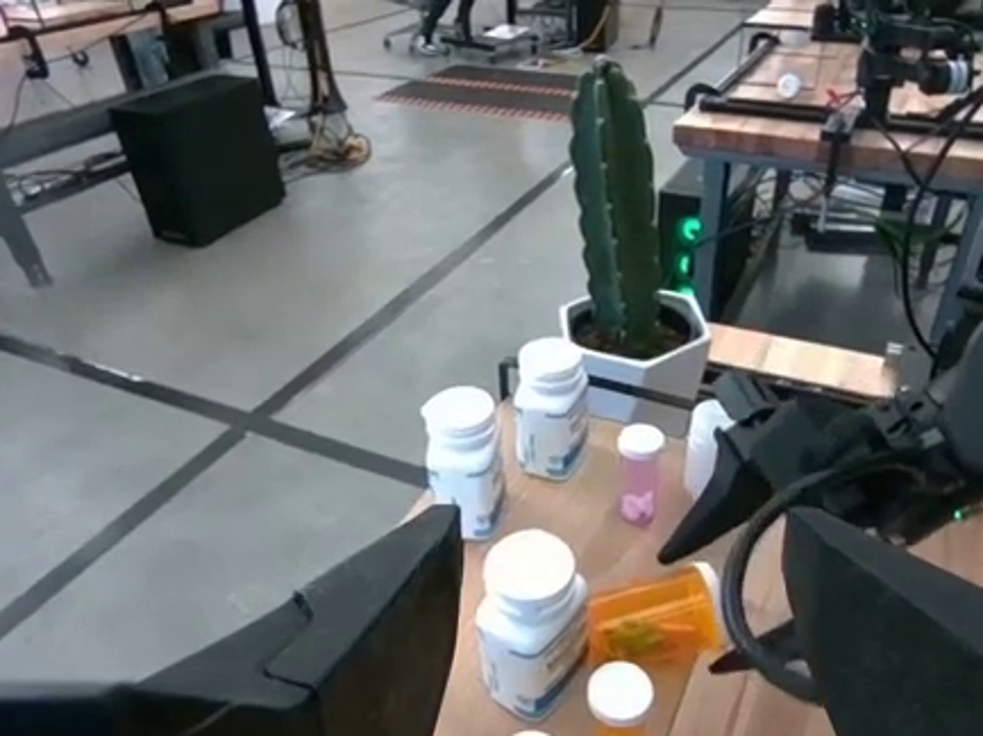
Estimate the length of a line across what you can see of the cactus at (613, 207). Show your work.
Actual size ~ 6.2 cm
Edge pixels: (579, 211), (654, 203)
Size in pixels = sqrt((654 - 579)**2 + (211 - 203)**2) = 75 px
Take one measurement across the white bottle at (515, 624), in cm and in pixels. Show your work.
Actual size ~ 4.8 cm
Edge pixels: (475, 623), (584, 627)
Size in pixels = sqrt((584 - 475)**2 + (627 - 623)**2) = 109 px
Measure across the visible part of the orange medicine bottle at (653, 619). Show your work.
Actual size ~ 4.4 cm
Edge pixels: (651, 579), (657, 665)
Size in pixels = sqrt((657 - 651)**2 + (665 - 579)**2) = 86 px
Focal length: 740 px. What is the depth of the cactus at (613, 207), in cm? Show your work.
Depth = focal length * actual size / size in pixels = 740 * 6.2 / 75 = 61.2 cm
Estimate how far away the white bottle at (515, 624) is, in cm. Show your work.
Depth = focal length * actual size / size in pixels = 740 * 4.8 / 109 = 32.6 cm
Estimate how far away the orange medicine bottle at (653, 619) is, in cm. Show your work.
Depth = focal length * actual size / size in pixels = 740 * 4.4 / 86 = 37.9 cm
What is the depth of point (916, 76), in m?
1.463
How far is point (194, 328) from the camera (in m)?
2.611
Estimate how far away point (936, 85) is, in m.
1.404
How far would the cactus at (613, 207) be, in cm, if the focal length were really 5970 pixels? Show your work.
Depth = focal length * actual size / size in pixels = 5970 * 6.2 / 75 = 493.5 cm
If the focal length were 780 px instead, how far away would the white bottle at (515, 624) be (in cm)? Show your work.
Depth = focal length * actual size / size in pixels = 780 * 4.8 / 109 = 34.3 cm
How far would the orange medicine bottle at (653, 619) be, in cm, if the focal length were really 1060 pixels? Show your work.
Depth = focal length * actual size / size in pixels = 1060 * 4.4 / 86 = 54.2 cm
